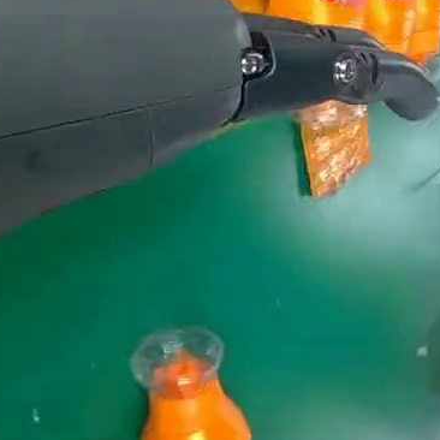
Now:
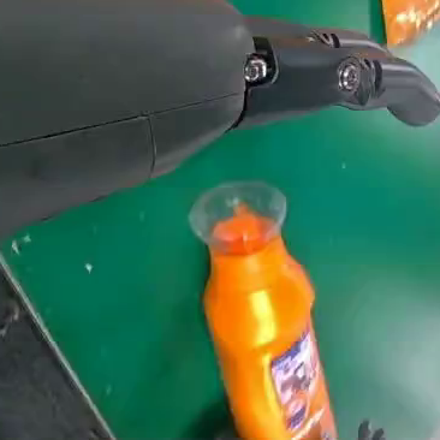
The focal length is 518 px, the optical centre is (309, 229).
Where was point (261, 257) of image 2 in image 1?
[198, 399]
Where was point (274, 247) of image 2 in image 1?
[211, 388]
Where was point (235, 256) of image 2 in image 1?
[172, 399]
